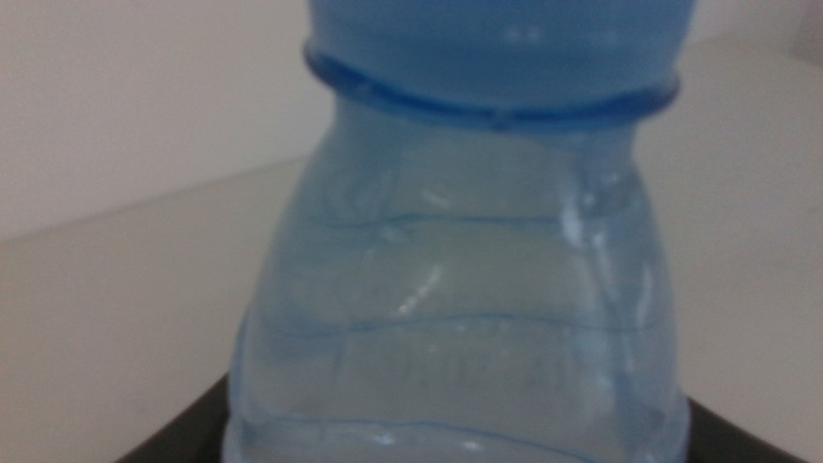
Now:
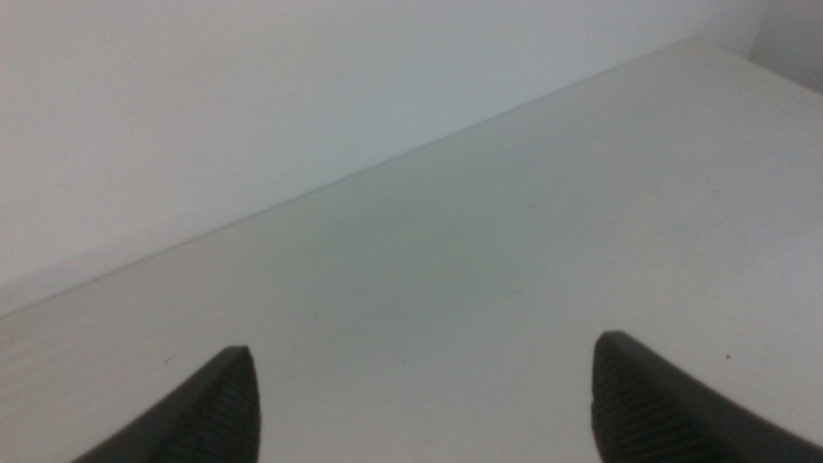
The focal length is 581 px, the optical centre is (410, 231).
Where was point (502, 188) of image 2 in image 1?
[431, 201]
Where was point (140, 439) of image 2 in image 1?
on the gripper
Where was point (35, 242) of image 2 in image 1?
out of view
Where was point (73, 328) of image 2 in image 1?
out of view
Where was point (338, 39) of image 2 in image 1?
out of view
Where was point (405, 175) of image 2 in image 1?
[283, 179]
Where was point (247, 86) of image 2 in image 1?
out of view
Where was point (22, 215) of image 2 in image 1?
out of view
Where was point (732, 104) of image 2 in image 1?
[735, 117]
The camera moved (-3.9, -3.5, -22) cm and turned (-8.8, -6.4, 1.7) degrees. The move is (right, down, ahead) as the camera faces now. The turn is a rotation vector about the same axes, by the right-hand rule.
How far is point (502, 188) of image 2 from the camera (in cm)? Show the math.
Same point in image 1: (431, 201)
Lens distortion: small
With the camera's turn undone = (431, 201) rotated by (8.8, 6.4, -1.7) degrees = (495, 108)
Shift in y = 108 − 188 = -80 px
Pixels from centre = 108 − 231 = -123 px
Depth = (focal length × move down − pixels from centre × move ahead) / shift = (581 × (-3.5) − (-123) × (-22)) / (-80) = (-2033.5 − 2706) / (-80) = -4739.5 / (-80) = 59.2 cm
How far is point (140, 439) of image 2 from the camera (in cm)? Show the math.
Same point in image 1: it moves with the camera, so can't triangulate
Estimated depth ≈ 8.3 cm
